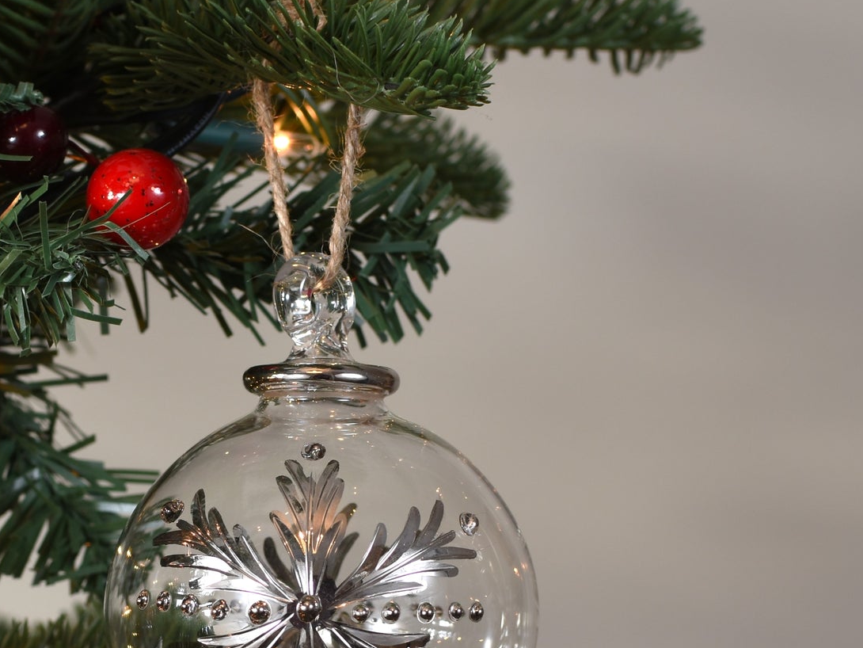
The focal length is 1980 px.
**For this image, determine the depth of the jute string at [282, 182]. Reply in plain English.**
That's 388 mm.

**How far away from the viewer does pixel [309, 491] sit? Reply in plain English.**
It's roughly 357 mm from the lens.

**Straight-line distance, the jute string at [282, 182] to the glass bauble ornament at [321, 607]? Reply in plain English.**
Somewhere around 90 mm.

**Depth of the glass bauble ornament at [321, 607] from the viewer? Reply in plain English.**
It's 354 mm away.

